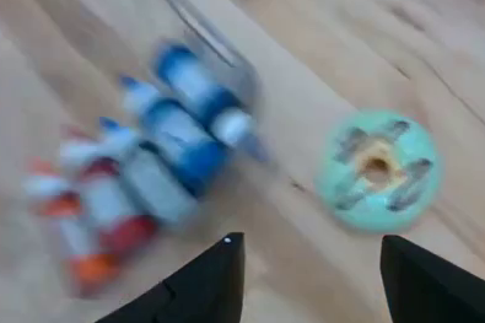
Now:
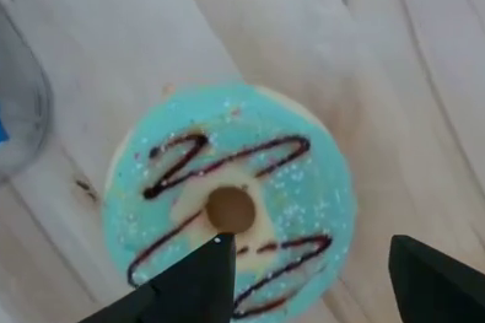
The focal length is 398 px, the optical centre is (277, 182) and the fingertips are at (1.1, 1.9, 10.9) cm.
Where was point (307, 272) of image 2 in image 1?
[425, 180]
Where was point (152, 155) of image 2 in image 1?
[342, 143]
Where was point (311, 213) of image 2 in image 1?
[417, 152]
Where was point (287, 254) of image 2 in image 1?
[413, 174]
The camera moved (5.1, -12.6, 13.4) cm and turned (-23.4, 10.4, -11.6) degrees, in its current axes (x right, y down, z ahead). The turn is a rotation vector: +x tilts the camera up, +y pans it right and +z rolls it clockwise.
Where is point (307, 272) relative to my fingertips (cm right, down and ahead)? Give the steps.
Same point in image 1: (425, 180)
Lens distortion: small
Corrected for the turn = (425, 180) rotated by (23.4, -10.4, 11.6) degrees = (369, 37)
Shift in y = 37 − 272 = -235 px
Pixels from centre = 37 − 182 = -145 px
Depth = (focal length × move down − pixels from centre × move ahead) ÷ shift = (398 × (-12.6) − (-145) × 13.4) ÷ (-235) = (-5014.8 − (-1943)) ÷ (-235) = -3071.8 ÷ (-235) = 13.1 cm
Right of the camera = (x − centre x) × depth ÷ focal length = (307 − 277) × 13.1 ÷ 398 = 1.0 cm
Down from the camera = (y − centre y) × depth ÷ focal length = (272 − 182) × 13.1 ÷ 398 = 3.0 cm
Offset = (right, down, depth) − fingertips = (1.0, 3.0, 13.1) − (1.1, 1.9, 10.9) = (-0.1, 1.1, 2.2) cm
Would the fingertips close on that exact spot? no
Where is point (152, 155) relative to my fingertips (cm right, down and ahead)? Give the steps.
Same point in image 1: (342, 143)
Lens distortion: small
Corrected for the turn = (342, 143) rotated by (23.4, -10.4, 11.6) degrees = (297, -27)
Shift in y = -27 − 155 = -182 px
Pixels from centre = -27 − 182 = -209 px
Depth = (focal length × move down − pixels from centre × move ahead) ÷ shift = (398 × (-12.6) − (-209) × 13.4) ÷ (-182) = (-5014.8 − (-2800.6)) ÷ (-182) = -2214.2 ÷ (-182) = 12.2 cm
Right of the camera = (x − centre x) × depth ÷ focal length = (152 − 277) × 12.2 ÷ 398 = -3.8 cm
Down from the camera = (y − centre y) × depth ÷ focal length = (155 − 182) × 12.2 ÷ 398 = -0.8 cm
Offset = (right, down, depth) − fingertips = (-3.8, -0.8, 12.2) − (1.1, 1.9, 10.9) = (-4.9, -2.7, 1.3) cm
Would the fingertips close on that exact spot? no
